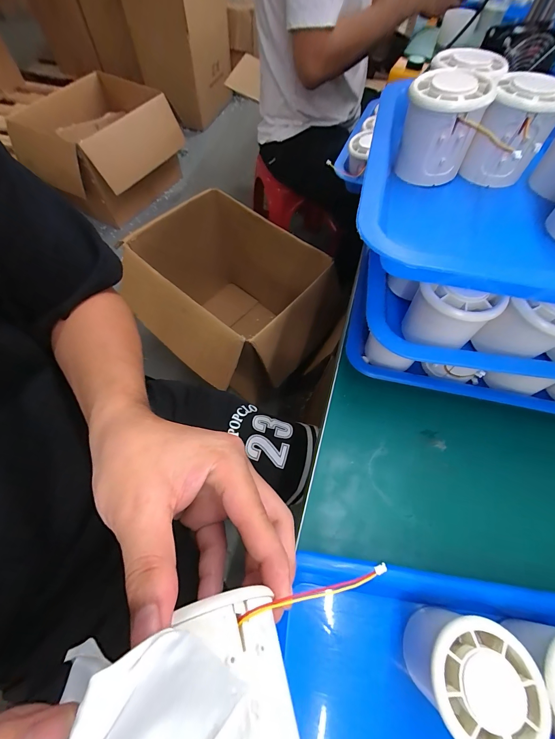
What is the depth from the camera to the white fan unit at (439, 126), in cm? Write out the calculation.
Edges: (463, 69), (407, 183)
Real size across the line of sight ≈ 10.3 cm
Size in pixels = √((463 − 407)² + (183 − 69)²) = 127 px
Focal length ≈ 300 px
Depth = focal length × real size ÷ size in pixels = 300 × 10.3 ÷ 127 = 24.3 cm
